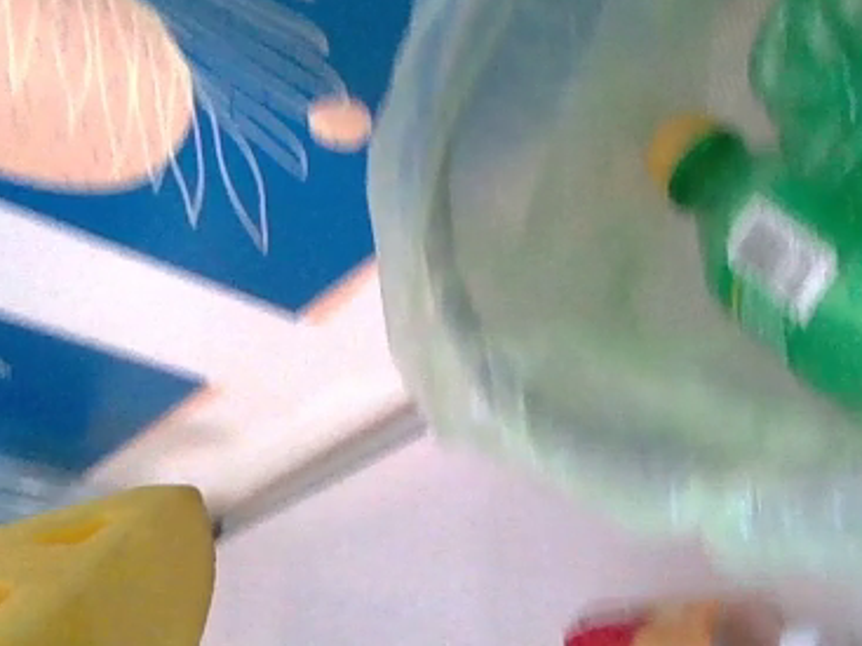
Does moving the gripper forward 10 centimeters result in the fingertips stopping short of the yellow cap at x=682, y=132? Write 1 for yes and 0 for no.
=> 1
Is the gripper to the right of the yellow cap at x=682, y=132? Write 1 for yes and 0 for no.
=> 0
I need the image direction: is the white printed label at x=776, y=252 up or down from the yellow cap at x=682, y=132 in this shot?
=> down
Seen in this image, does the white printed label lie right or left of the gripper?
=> right
